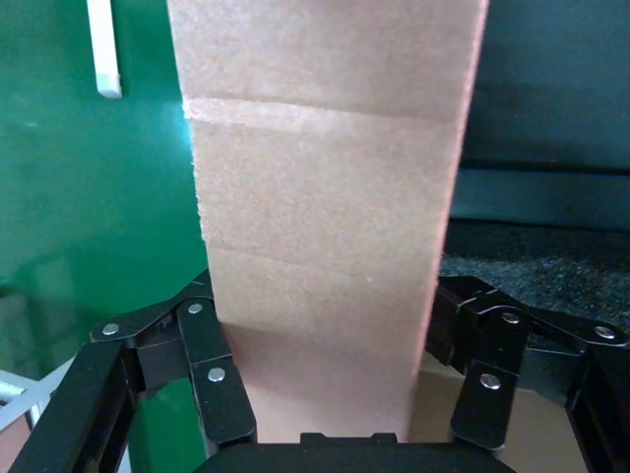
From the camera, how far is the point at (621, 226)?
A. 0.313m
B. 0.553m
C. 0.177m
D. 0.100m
A
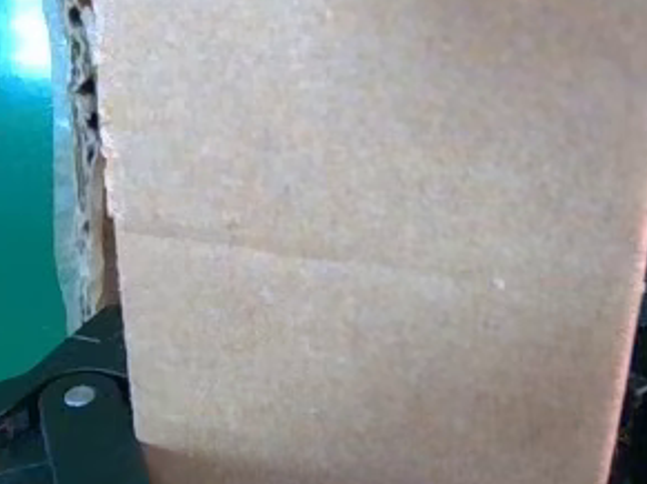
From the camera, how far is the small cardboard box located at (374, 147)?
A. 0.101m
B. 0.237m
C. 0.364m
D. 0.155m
A
